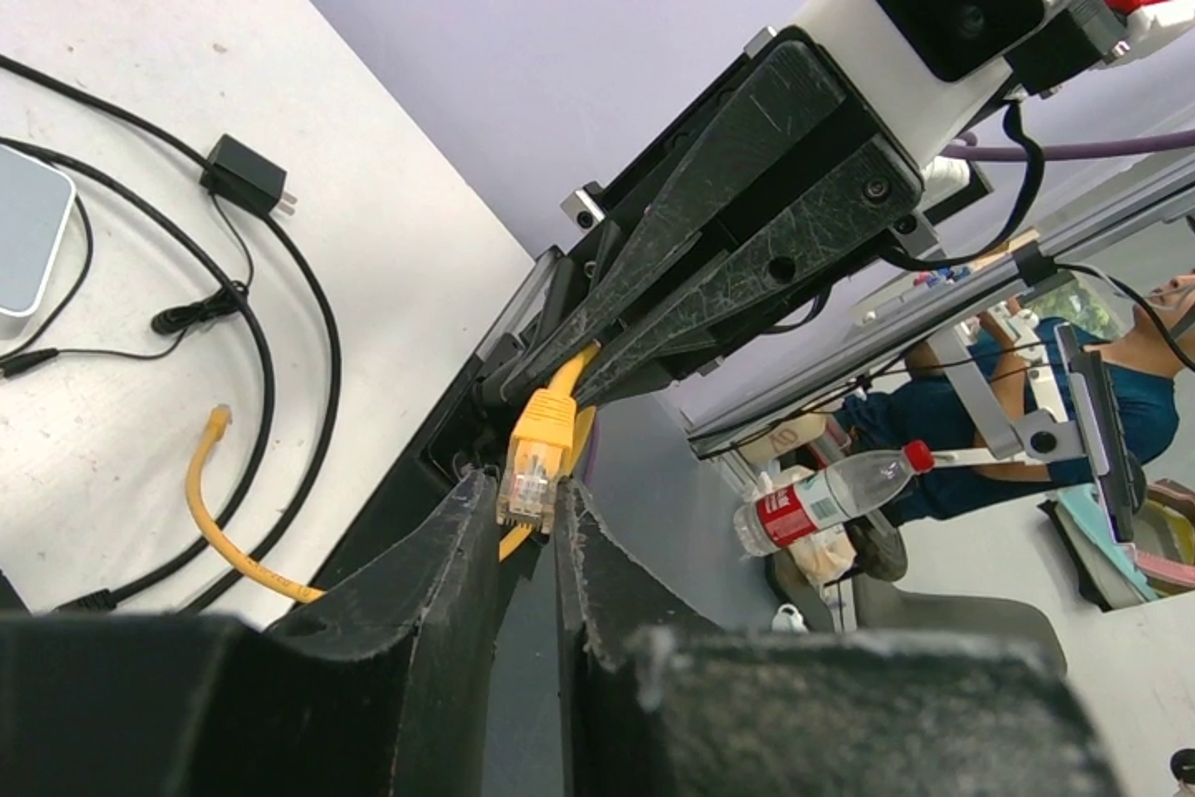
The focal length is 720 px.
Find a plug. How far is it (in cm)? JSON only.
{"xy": [244, 178], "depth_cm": 48.5}
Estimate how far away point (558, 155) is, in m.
0.783
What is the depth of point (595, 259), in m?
0.242
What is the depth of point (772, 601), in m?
0.848
